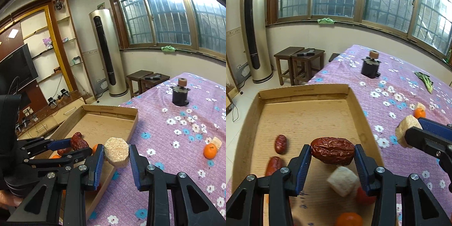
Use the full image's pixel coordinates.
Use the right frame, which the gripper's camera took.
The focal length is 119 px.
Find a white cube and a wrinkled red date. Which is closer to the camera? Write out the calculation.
White cube: at (343, 181), depth ≈ 12.9 cm
Wrinkled red date: at (333, 150), depth ≈ 10.5 cm
Depths: 10.5 < 12.9
Closer to the camera: wrinkled red date
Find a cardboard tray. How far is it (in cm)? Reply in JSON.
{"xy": [303, 98], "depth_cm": 25.4}
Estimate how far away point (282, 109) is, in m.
0.24
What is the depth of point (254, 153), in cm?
16.6
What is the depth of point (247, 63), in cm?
146.9
